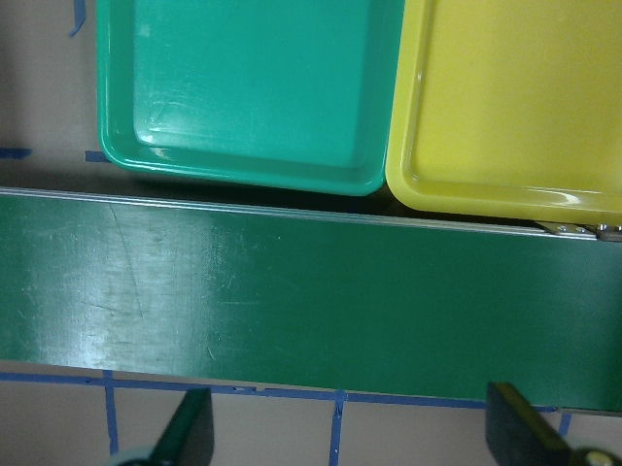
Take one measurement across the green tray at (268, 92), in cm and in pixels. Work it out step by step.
True size ≈ 24.4 cm
Edge pixels: (99, 97), (392, 97)
Size in pixels = 392 - 99 = 293 px
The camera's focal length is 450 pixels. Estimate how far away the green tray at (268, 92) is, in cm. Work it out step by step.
Depth = focal length * true size / size in pixels = 450 * 24.4 / 293 = 37.5 cm
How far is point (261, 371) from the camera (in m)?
0.384
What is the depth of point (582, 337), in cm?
36.6
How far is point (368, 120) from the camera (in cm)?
39.4
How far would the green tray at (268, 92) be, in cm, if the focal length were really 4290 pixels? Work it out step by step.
Depth = focal length * true size / size in pixels = 4290 * 24.4 / 293 = 357.3 cm
